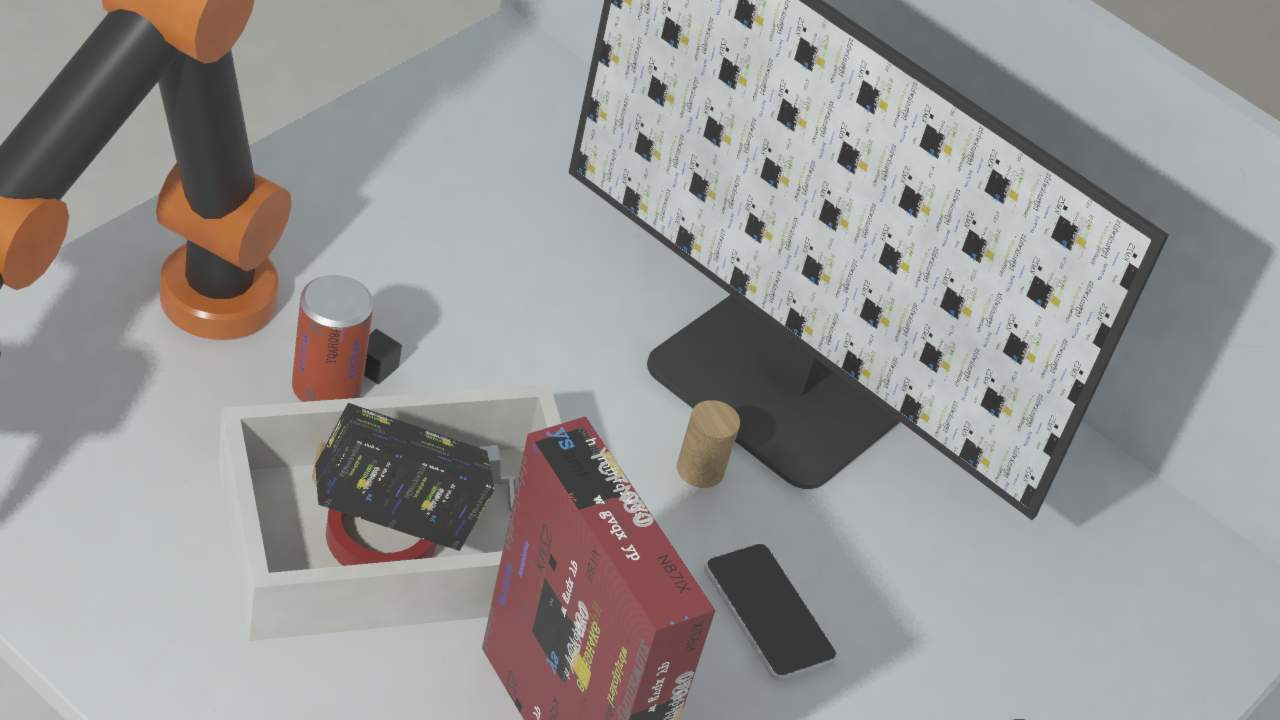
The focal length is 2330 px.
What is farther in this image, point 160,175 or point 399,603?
point 160,175

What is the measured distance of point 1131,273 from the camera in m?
1.92

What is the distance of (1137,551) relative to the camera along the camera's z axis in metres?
2.24

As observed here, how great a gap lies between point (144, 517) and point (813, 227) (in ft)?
2.15

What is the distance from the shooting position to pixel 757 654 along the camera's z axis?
207.1 cm

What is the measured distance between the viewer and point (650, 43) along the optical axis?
2.18m

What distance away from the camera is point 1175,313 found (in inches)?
86.59

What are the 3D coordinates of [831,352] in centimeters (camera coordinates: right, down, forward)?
(18.1, -0.7, 221.1)

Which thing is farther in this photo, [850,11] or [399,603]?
[850,11]

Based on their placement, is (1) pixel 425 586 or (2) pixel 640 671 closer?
(2) pixel 640 671

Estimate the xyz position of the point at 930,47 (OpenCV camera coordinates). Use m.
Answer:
(0.280, -0.301, 2.247)

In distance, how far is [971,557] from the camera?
7.207ft

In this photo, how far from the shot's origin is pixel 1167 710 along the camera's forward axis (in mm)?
2113

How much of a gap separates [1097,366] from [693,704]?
453 millimetres

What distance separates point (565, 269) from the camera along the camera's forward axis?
7.758ft

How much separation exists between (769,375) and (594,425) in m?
0.19

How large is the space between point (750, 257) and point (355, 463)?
1.554 ft
